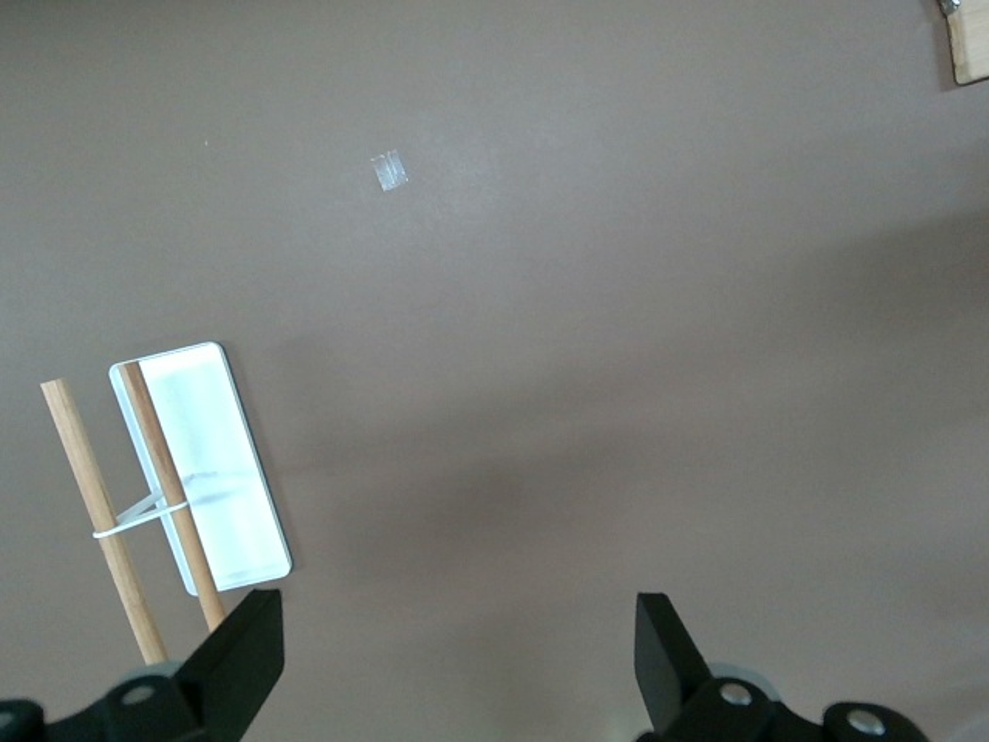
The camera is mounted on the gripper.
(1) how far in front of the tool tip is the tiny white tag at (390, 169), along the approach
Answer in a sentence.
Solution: The along-axis distance from the fingertips to the tiny white tag at (390, 169) works out to 38.2cm.
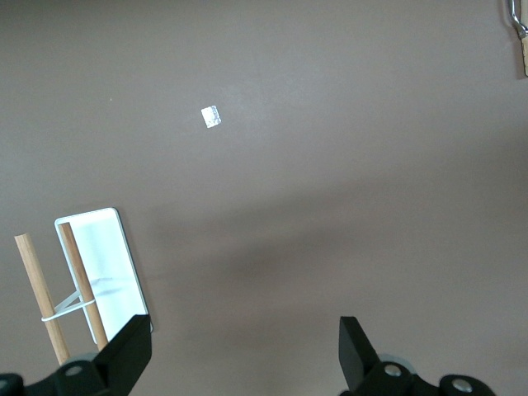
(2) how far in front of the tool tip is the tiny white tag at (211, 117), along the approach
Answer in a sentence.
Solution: The along-axis distance from the fingertips to the tiny white tag at (211, 117) works out to 36.2cm.
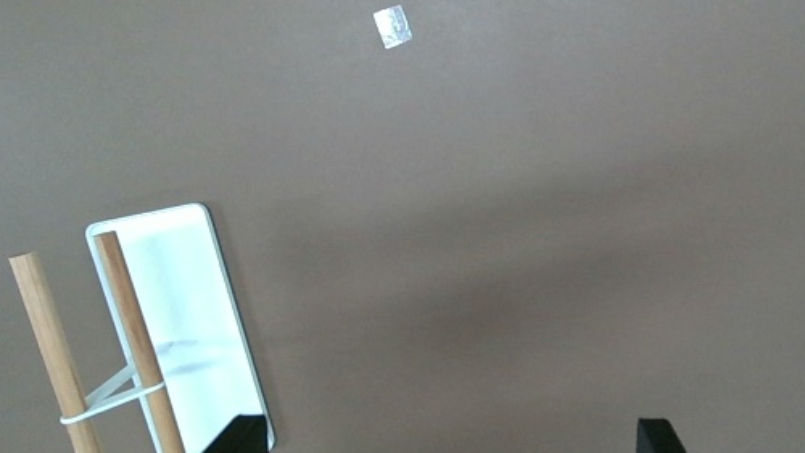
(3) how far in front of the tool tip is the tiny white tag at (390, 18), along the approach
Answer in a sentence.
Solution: The along-axis distance from the fingertips to the tiny white tag at (390, 18) works out to 36.1cm.
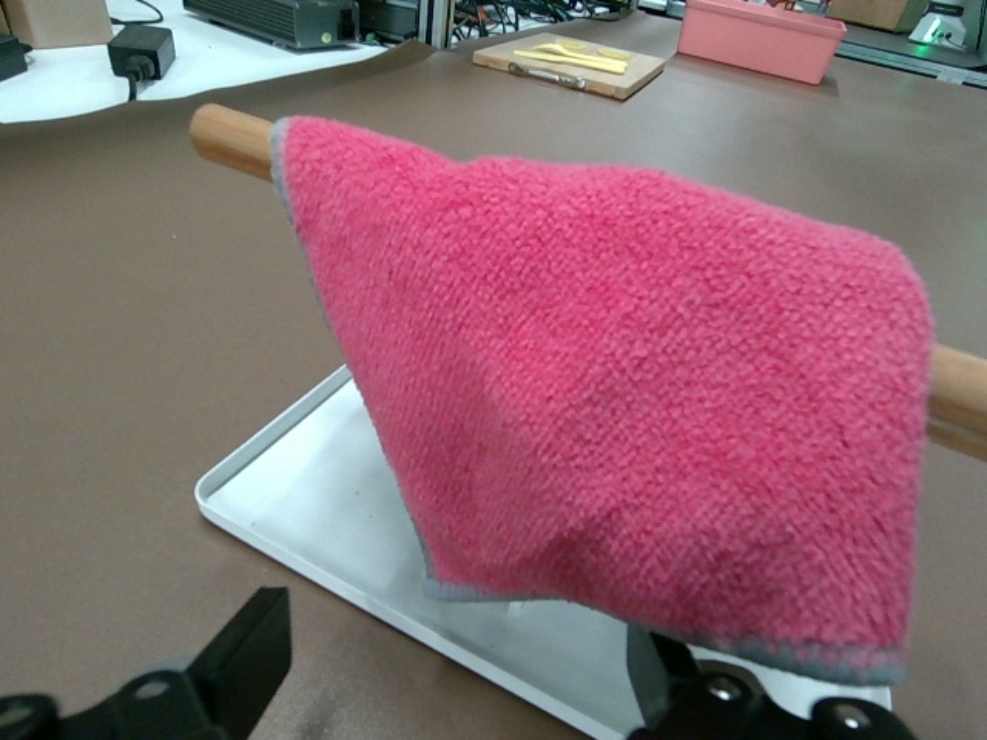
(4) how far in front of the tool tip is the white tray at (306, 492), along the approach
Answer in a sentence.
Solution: The along-axis distance from the fingertips to the white tray at (306, 492) works out to 6.6cm.
